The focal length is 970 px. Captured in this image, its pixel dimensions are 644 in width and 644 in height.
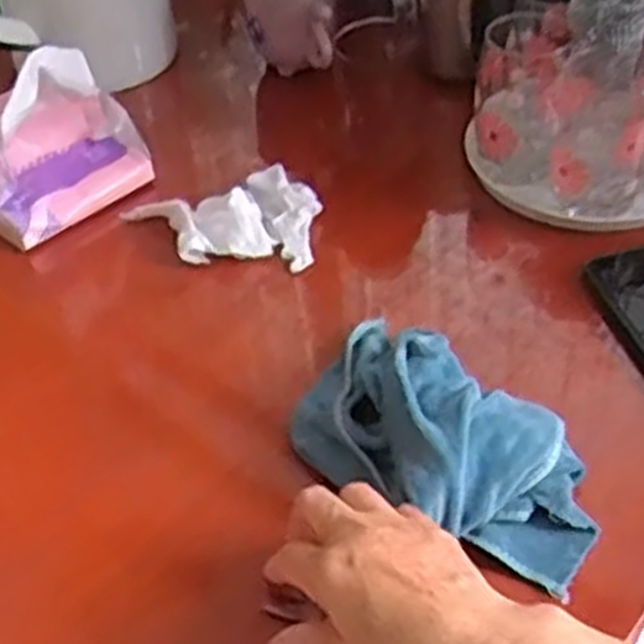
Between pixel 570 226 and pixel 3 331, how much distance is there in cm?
40.4

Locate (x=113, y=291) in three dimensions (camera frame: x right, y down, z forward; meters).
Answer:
(-0.143, -0.020, 0.677)

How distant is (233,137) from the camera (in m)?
0.940

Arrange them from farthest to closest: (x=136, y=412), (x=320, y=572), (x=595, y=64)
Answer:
(x=595, y=64) → (x=136, y=412) → (x=320, y=572)

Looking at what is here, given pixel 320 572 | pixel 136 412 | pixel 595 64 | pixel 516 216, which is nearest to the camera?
pixel 320 572

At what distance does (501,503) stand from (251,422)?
0.175 metres

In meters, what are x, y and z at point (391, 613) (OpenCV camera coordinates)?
(0.029, 0.121, 0.390)

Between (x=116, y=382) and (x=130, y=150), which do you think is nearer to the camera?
(x=116, y=382)

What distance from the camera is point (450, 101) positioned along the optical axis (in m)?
0.849

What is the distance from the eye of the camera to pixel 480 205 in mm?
760

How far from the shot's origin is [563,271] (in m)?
0.739

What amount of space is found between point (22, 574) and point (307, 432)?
6.85 inches

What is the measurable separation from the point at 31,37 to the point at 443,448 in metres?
0.541

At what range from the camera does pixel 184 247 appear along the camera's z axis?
2.247 ft

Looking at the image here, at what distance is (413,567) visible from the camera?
0.409m

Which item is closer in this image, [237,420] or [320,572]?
[320,572]

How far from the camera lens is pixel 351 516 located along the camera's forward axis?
0.440 meters

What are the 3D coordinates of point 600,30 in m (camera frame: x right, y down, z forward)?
(0.183, -0.190, 0.660)

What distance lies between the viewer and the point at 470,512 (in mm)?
495

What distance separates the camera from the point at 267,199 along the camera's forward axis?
72.4cm

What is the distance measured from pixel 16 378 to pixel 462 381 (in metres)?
0.292

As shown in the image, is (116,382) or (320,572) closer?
(320,572)

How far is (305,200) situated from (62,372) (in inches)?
8.50
